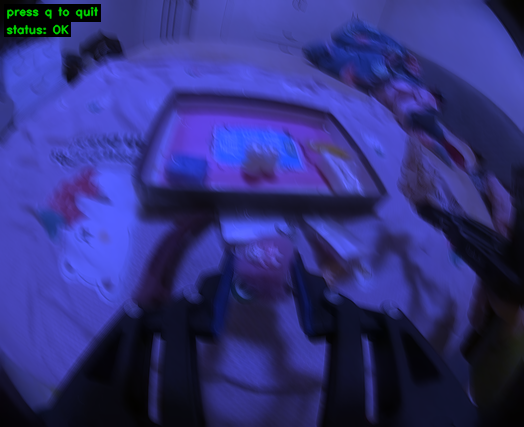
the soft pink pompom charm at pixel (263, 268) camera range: 98 millimeters.
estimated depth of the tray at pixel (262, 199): 193 millimeters.
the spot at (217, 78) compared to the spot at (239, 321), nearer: The spot at (239, 321).
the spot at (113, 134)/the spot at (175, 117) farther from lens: The spot at (175, 117).
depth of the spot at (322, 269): 183 millimeters.
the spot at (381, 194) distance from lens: 229 millimeters.
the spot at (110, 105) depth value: 273 millimeters.
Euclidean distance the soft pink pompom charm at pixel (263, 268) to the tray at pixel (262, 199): 103 millimeters.
